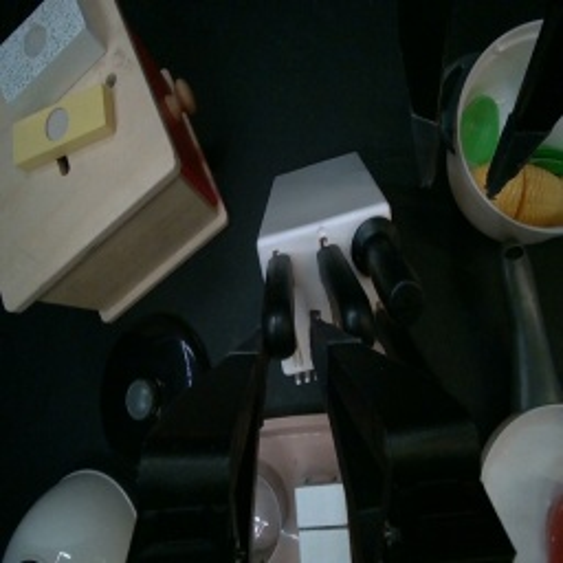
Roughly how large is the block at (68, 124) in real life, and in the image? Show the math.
Physical size ~ 6.9 cm
Edge pixels: (14, 150), (113, 104)
Size in the image = sqrt((113 - 14)**2 + (150 - 104)**2) = 109 px
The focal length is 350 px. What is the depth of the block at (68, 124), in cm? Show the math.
Depth = focal length * physical size / size in the image = 350 * 6.9 / 109 = 22.2 cm
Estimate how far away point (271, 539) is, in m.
0.265
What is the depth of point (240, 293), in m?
0.318
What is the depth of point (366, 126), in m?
0.308
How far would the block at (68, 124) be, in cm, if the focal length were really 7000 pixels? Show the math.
Depth = focal length * physical size / size in the image = 7000 * 6.9 / 109 = 443.1 cm
